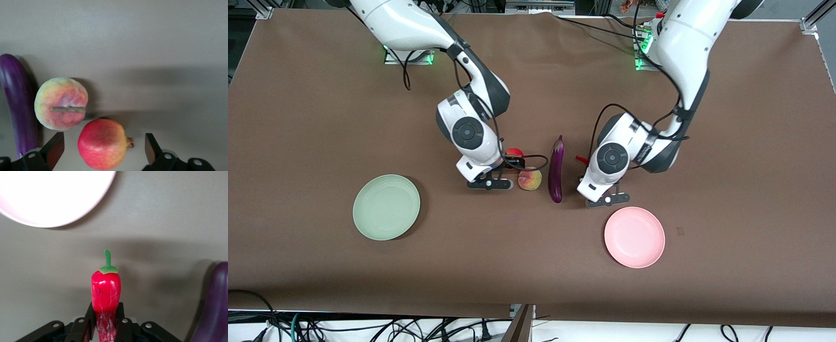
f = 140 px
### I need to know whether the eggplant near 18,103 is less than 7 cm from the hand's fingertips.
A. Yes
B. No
B.

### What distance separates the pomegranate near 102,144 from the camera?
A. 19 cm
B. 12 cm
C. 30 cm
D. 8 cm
A.

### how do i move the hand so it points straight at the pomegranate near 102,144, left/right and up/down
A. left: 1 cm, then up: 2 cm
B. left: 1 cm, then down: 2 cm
B.

